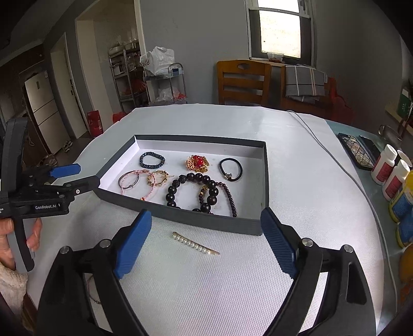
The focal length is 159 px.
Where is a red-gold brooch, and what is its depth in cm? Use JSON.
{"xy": [197, 163], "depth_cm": 28.3}
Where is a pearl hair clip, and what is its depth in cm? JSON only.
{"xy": [196, 243], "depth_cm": 18.6}
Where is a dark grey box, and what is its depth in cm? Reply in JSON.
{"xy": [206, 219], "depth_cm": 18.4}
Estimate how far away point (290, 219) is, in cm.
19.7
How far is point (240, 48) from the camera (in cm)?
91.8
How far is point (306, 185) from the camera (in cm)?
24.1
